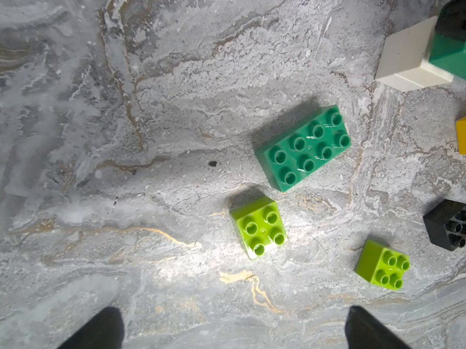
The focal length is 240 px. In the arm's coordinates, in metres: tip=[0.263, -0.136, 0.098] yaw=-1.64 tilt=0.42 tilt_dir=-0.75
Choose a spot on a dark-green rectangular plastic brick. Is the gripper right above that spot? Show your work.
Dark-green rectangular plastic brick: at (301, 150)
Going straight down, the gripper lands at: (204, 243)
Error right in the picture ≈ 0.062 m
Error up in the picture ≈ 0.062 m
Picture right, in the arm's axes = (cos(yaw), sin(yaw)) = (cos(-1.64), sin(-1.64)) = (-0.069, -0.998)
Picture up, in the arm's axes = (-sin(yaw), cos(yaw)) = (0.998, -0.069)
Move = error right × picture right + error up × picture up = 0.062 × (-0.069, -0.998) + 0.062 × (0.998, -0.069) = (0.058, -0.066) m
Goal = tip + move = (0.263, -0.136) + (0.058, -0.066) = (0.321, -0.202) m
Distance to move = √(0.058² + (-0.066)²) = 0.088 m
Lined up (within 0.02 m)? 0.088 ≥ 0.02, so no
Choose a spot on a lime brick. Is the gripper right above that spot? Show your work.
Lime brick: at (382, 266)
Going straight down, the gripper lands at: (204, 243)
Error right in the picture ≈ 0.144 m
Error up in the picture ≈ -0.027 m
Picture right, in the arm's axes = (cos(yaw), sin(yaw)) = (cos(-1.64), sin(-1.64)) = (-0.069, -0.998)
Picture up, in the arm's axes = (-sin(yaw), cos(yaw)) = (0.998, -0.069)
Move = error right × picture right + error up × picture up = 0.144 × (-0.069, -0.998) + (-0.027) × (0.998, -0.069) = (-0.037, -0.142) m
Goal = tip + move = (0.263, -0.136) + (-0.037, -0.142) = (0.226, -0.278) m
Distance to move = √((-0.037)² + (-0.142)²) = 0.147 m
Lined up (within 0.02 m)? 0.147 ≥ 0.02, so no
